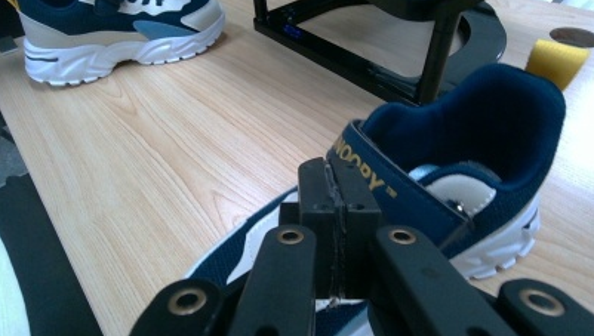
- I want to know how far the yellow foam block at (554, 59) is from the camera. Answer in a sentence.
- In camera coordinates, the yellow foam block at (554, 59) has a depth of 135 millimeters.
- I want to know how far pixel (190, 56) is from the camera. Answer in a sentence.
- In camera coordinates, pixel (190, 56) has a depth of 380 millimeters.
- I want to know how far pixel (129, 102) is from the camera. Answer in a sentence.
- In camera coordinates, pixel (129, 102) has a depth of 329 millimeters.
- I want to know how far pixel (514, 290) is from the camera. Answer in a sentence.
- In camera coordinates, pixel (514, 290) has a depth of 56 millimeters.
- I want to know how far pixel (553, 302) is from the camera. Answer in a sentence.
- In camera coordinates, pixel (553, 302) has a depth of 54 millimeters.
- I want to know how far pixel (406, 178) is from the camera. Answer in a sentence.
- In camera coordinates, pixel (406, 178) has a depth of 115 millimeters.
